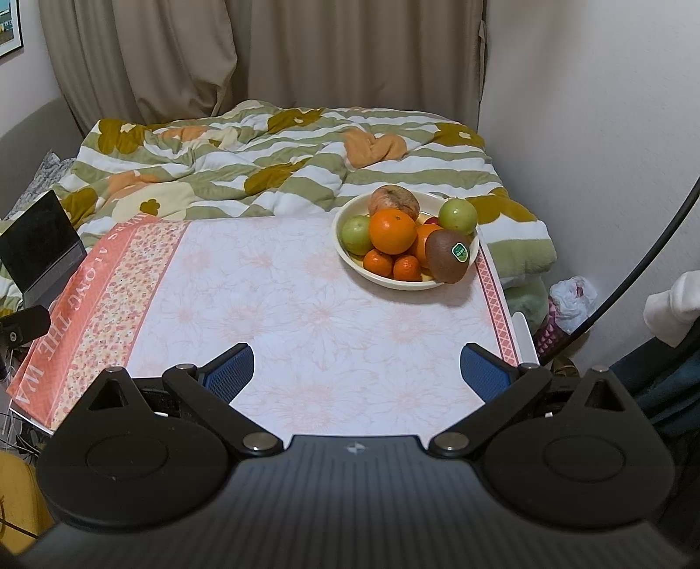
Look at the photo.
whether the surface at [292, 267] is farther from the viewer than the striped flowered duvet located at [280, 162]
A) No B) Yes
A
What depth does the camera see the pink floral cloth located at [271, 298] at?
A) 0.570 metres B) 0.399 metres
B
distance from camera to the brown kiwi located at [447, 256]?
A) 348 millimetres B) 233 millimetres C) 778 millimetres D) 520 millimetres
A
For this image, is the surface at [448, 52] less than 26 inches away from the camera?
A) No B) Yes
A
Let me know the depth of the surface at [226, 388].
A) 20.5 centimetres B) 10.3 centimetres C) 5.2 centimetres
B
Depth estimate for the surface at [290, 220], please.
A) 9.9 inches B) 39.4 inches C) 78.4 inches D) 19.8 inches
D
